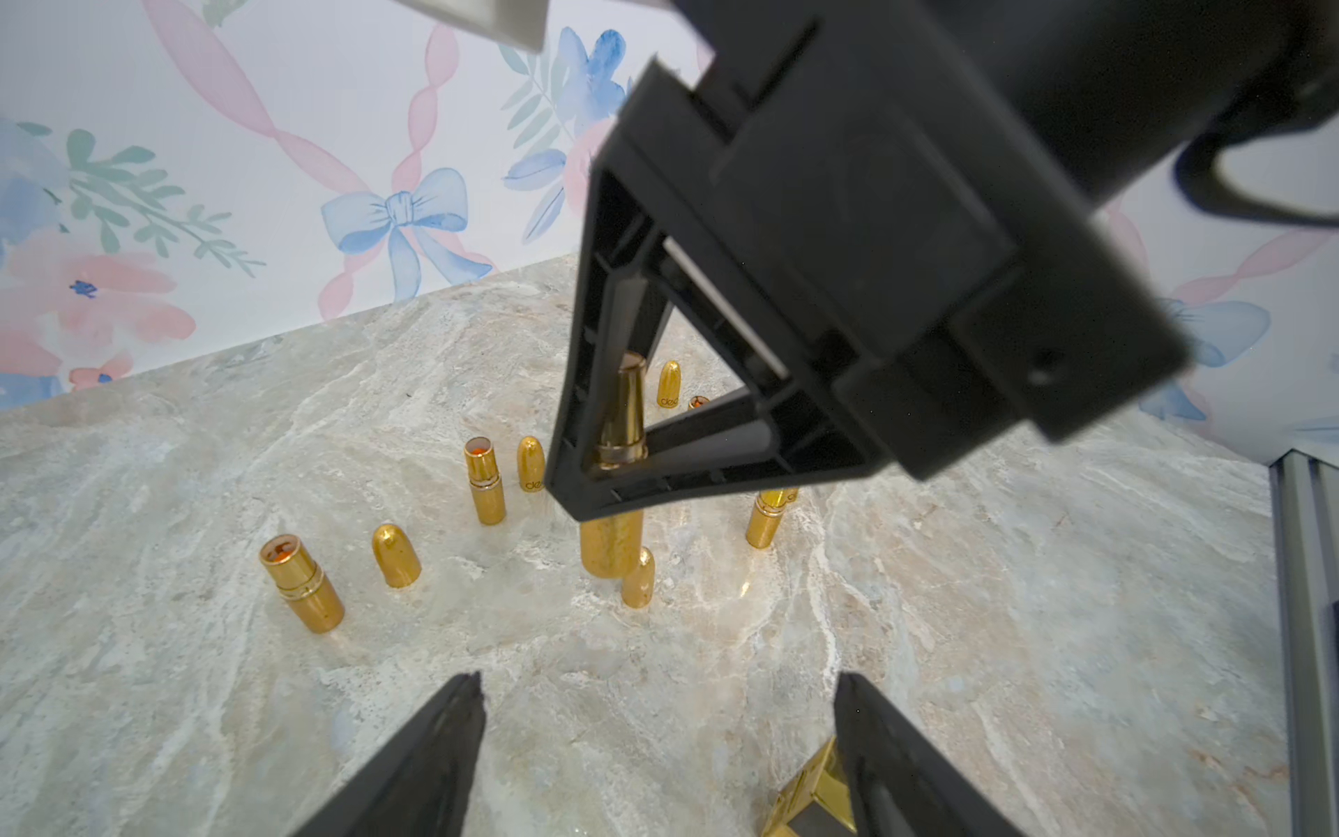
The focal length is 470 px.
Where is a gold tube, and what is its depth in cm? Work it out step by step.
Pixel: (304, 585)
Endpoints: (270, 540), (334, 627)
Size in the image = sqrt((334 - 270)**2 + (627 - 540)**2) = 108 px
Physical size ~ 5.8 cm
Depth = focal length * physical size / size in the image = 470 * 5.8 / 108 = 25.2 cm
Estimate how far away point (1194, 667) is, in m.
0.29
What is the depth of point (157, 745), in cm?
21.2
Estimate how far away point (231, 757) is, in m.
0.21
